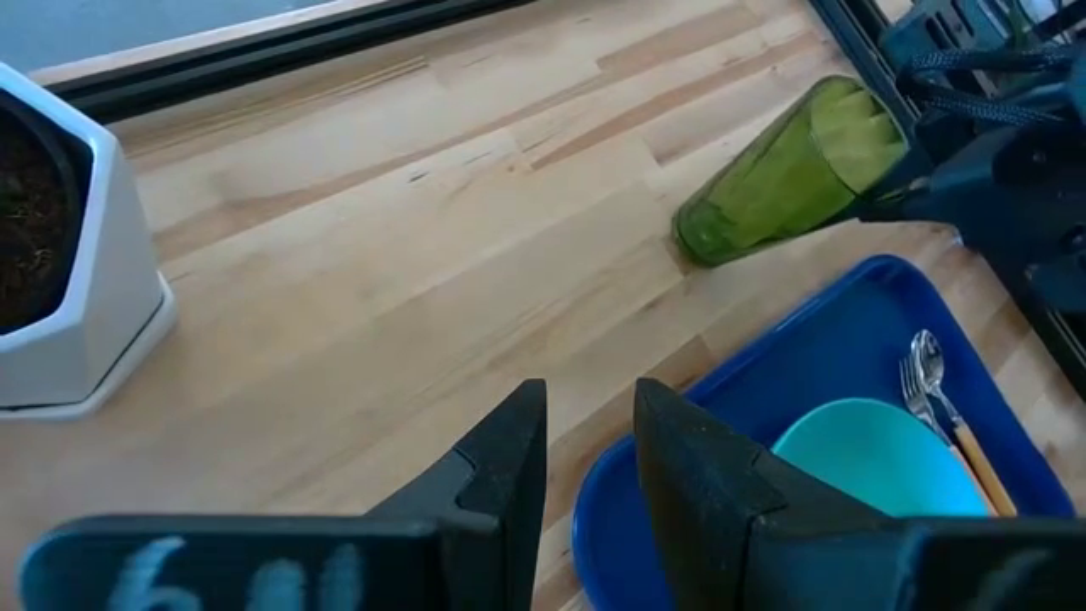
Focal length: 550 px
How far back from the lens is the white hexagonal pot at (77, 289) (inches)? About 7.7 inches.
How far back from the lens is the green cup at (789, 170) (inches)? About 13.8 inches.
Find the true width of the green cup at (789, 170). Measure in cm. About 7.2 centimeters.
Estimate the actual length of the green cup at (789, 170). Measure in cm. About 17.2 centimeters.
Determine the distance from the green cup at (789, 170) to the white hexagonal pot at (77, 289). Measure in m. About 0.369 meters.
